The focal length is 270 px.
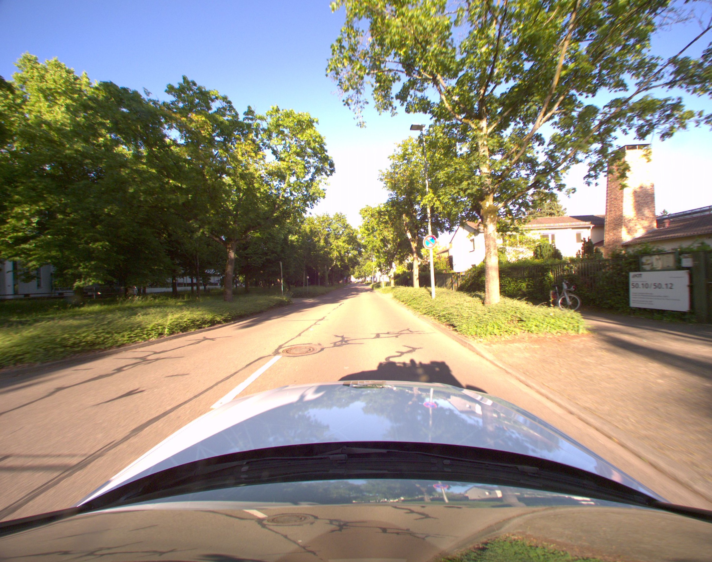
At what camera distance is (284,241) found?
33.5m

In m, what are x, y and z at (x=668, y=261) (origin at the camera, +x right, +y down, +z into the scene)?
(7.87, -0.45, 6.82)

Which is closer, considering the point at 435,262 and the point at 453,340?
the point at 453,340

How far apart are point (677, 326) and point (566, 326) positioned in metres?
2.44

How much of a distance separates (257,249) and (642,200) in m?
38.8

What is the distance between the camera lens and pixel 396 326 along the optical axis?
868 cm

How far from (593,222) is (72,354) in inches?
1598

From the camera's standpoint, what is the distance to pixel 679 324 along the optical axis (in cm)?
621

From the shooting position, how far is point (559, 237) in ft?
95.7

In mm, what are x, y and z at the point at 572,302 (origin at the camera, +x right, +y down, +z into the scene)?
(7893, 853, 9938)

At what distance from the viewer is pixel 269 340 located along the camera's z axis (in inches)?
288

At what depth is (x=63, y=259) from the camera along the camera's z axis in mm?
13869

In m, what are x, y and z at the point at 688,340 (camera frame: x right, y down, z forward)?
(6.15, 1.13, 5.00)

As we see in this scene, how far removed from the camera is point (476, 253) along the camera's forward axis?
30.2m

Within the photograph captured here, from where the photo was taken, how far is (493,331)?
6.23m

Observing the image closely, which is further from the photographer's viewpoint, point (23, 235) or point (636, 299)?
point (23, 235)

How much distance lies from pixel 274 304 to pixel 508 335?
13285mm

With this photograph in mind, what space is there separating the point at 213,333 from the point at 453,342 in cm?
792

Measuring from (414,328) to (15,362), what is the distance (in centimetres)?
964

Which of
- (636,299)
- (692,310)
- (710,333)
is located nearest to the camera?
(710,333)

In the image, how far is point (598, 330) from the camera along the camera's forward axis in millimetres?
6214

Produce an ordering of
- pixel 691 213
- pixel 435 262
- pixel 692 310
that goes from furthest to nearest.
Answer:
1. pixel 435 262
2. pixel 691 213
3. pixel 692 310

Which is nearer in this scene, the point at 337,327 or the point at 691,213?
the point at 337,327
